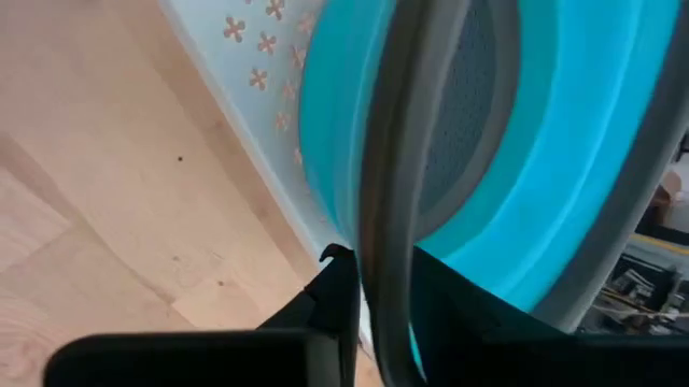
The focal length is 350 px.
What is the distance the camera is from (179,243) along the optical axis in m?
0.258

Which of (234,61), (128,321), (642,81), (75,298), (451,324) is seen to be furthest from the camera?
(128,321)

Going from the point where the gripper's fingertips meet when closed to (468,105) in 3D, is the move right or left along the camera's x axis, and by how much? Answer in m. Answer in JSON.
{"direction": "right", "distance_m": 0.052}

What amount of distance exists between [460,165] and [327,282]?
0.436ft

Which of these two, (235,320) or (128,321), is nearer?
(128,321)

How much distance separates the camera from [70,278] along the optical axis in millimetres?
220

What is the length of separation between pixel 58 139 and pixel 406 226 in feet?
0.692

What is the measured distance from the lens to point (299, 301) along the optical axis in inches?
2.73

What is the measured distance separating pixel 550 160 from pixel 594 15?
0.070 meters

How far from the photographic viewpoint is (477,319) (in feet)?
0.205

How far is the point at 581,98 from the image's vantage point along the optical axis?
175 mm

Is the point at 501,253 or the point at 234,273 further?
the point at 234,273

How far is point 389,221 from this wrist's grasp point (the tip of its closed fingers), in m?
0.034

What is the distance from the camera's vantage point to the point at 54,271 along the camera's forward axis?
213 millimetres

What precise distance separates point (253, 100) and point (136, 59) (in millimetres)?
138

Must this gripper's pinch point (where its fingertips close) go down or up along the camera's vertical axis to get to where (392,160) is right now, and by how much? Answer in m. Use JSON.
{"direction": "up", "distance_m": 0.027}

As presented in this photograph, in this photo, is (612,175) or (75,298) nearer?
(612,175)

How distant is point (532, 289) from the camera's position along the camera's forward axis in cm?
17.6

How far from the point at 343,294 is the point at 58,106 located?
0.205 metres

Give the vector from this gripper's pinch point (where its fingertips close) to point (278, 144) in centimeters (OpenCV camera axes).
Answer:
(-3.5, -3.8, 1.5)

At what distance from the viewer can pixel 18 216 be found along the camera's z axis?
0.632ft

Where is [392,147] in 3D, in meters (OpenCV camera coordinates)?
(0.010, -0.011, 0.075)

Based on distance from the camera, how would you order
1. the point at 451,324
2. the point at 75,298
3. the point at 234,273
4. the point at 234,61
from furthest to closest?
the point at 234,273
the point at 75,298
the point at 234,61
the point at 451,324

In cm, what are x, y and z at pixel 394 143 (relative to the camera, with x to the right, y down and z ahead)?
(1.0, -1.1, 7.5)

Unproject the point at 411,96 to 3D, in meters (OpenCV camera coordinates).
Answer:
(0.014, -0.021, 0.073)

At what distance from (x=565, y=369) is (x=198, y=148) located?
0.811ft

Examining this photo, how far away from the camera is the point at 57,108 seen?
0.614ft
